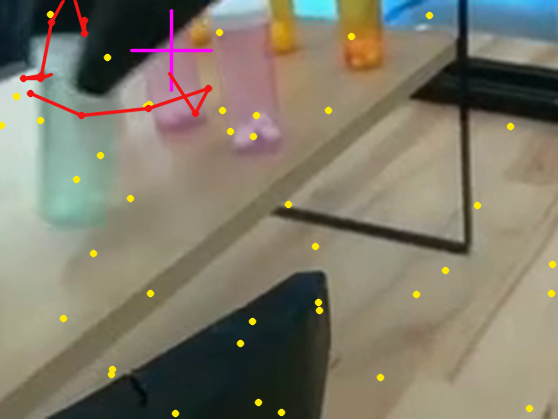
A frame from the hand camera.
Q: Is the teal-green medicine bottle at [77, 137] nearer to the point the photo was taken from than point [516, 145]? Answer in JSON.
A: {"result": true}
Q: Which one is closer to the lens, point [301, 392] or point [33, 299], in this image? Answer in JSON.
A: {"result": "point [301, 392]"}
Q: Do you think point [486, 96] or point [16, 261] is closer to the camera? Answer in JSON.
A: {"result": "point [16, 261]"}
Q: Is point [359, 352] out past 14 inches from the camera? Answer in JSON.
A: {"result": true}
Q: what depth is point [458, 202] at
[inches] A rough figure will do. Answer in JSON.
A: {"result_in": 23}
